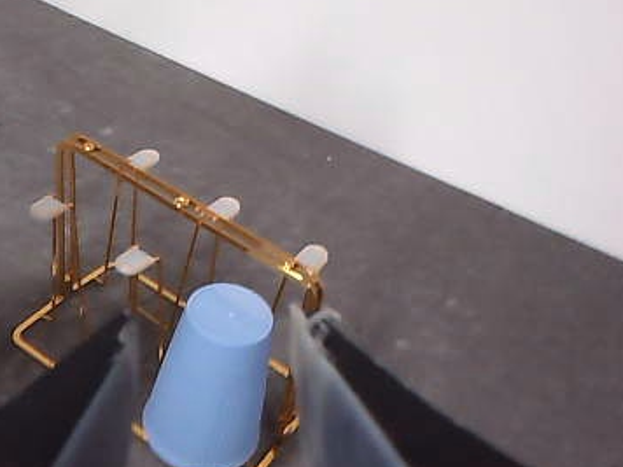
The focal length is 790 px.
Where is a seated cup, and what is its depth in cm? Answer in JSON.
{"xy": [212, 375], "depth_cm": 48.1}
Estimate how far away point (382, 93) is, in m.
0.903
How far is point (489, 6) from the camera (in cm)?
79.5
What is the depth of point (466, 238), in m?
0.821
